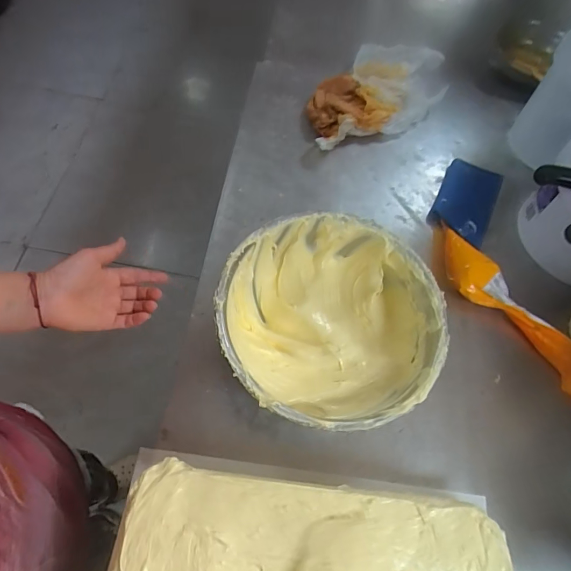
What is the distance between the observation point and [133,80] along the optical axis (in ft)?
4.868

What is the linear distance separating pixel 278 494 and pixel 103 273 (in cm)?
29.1

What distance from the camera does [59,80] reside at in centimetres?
145.8

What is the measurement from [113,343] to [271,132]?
916 millimetres

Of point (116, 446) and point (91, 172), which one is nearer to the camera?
point (116, 446)

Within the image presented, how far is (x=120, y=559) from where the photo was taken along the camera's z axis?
0.347m

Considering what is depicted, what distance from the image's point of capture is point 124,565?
13.57 inches

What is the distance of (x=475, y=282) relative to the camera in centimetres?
56.1

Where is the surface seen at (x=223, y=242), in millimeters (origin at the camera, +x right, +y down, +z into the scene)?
(-90, -63, 589)

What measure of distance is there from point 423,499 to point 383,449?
0.369 feet

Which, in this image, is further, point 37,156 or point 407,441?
point 37,156

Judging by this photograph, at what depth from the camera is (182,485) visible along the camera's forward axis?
1.238 feet

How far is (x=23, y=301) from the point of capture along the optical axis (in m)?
0.375

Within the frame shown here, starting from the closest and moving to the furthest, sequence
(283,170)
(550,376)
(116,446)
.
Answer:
(550,376) → (283,170) → (116,446)

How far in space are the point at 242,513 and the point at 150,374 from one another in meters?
0.946

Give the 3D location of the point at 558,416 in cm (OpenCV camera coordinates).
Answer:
(35.9, 17.3, 52.9)

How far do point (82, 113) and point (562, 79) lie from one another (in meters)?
1.412

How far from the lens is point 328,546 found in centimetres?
35.6

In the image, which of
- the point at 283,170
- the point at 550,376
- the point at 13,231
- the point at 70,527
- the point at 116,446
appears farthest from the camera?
the point at 13,231

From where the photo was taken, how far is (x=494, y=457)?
1.676 ft

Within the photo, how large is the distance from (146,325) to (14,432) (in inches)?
33.80

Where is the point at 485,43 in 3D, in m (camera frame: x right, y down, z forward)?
(0.396, -0.478, 0.796)

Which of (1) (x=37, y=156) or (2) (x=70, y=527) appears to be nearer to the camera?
(2) (x=70, y=527)
